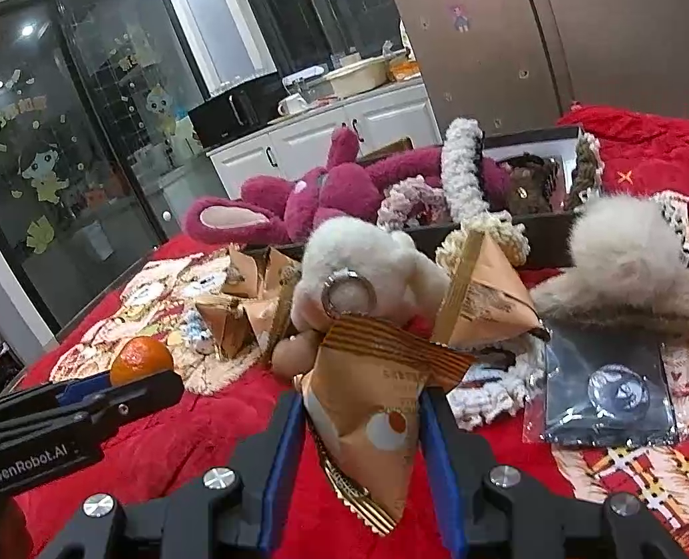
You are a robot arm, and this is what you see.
Give the pixel coordinates of a tan triangular snack packet.
374,414
